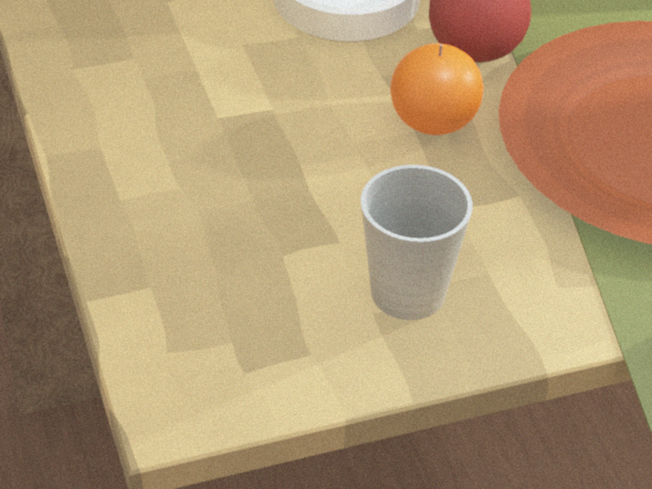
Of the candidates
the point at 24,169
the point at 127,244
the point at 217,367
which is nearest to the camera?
the point at 217,367

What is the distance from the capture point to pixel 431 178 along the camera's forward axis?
1.12 m

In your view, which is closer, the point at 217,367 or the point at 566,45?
the point at 217,367

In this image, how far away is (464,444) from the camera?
2218 mm

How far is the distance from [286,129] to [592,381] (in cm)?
31.8

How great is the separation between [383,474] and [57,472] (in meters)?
0.43

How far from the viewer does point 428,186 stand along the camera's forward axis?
3.682 feet

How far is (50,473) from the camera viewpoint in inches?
85.18

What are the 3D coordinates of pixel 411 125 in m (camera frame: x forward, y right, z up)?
(1.253, 0.065, 0.091)

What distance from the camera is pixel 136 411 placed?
107.0 cm

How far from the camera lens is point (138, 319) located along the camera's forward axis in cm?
112.7

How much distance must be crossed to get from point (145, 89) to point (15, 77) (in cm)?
10.5

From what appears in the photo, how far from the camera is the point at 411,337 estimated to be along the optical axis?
1.12 meters

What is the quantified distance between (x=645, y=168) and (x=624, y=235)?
0.299 ft

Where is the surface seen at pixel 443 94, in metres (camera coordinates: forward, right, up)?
(1.226, 0.088, 0.112)

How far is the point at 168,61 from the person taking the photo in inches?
52.26

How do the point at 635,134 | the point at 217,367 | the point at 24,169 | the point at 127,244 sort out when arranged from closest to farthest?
the point at 217,367, the point at 127,244, the point at 635,134, the point at 24,169

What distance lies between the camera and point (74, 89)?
1299 mm

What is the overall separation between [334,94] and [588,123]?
0.659ft

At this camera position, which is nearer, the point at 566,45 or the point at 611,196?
the point at 611,196

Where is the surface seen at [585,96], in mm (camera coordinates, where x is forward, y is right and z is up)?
(1302, 206, 117)

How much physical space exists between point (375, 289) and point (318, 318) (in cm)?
4.4

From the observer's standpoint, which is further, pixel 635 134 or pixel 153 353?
pixel 635 134
